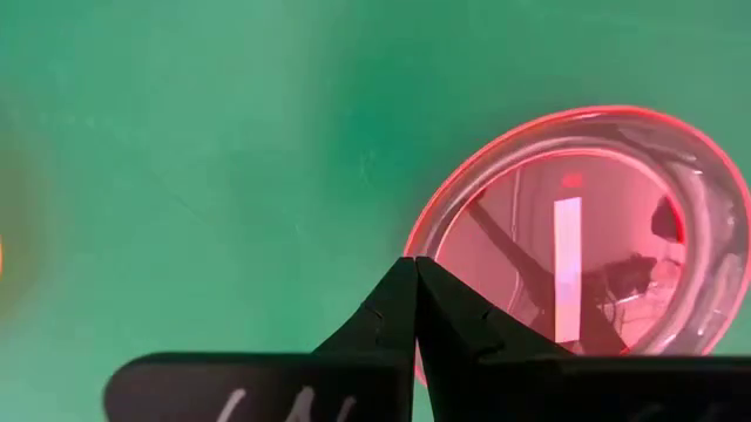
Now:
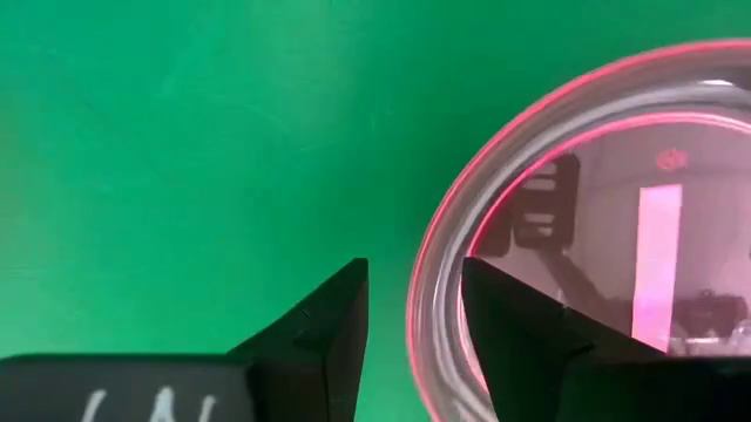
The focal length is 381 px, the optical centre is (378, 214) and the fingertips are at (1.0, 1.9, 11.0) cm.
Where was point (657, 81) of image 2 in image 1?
[555, 132]
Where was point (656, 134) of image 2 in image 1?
[560, 163]
